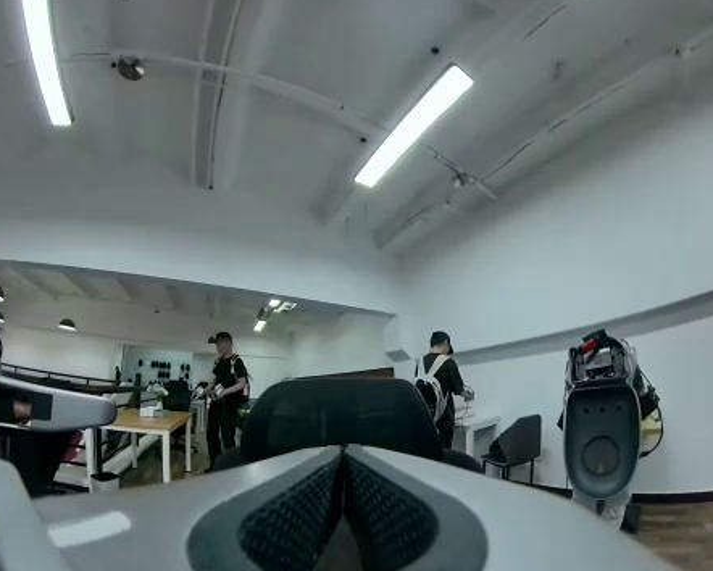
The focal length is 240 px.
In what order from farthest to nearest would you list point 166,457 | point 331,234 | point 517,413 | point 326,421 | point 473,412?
point 331,234 → point 473,412 → point 517,413 → point 166,457 → point 326,421

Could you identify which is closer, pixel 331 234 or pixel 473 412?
pixel 473 412

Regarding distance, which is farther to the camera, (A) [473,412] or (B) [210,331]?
(B) [210,331]

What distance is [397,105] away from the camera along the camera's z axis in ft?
6.775

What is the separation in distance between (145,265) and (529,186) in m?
4.026

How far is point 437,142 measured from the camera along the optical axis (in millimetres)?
2313

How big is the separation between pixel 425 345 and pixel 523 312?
1.338m

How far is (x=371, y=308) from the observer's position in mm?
3274

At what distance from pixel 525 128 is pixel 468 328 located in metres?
2.145

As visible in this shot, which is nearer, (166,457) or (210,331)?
(166,457)

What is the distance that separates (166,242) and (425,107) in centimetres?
267.6

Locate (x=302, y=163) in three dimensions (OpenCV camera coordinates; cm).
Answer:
(-60.1, -141.2, 268.6)

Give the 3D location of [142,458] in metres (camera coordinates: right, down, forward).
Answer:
(-2.947, 2.263, 2.105)

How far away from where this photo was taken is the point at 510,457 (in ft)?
4.860

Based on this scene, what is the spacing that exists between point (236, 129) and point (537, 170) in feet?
10.021

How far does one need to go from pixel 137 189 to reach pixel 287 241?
1.932m

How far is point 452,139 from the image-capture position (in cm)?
225.8

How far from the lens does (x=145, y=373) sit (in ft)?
15.261

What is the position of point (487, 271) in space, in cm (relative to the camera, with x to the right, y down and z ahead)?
(144.2, -18.1, 254.6)

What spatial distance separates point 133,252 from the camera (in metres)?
2.003

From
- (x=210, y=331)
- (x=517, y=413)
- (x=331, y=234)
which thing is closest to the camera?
(x=517, y=413)

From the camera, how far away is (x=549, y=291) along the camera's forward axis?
194.0 centimetres

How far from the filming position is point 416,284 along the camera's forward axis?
3.456 metres
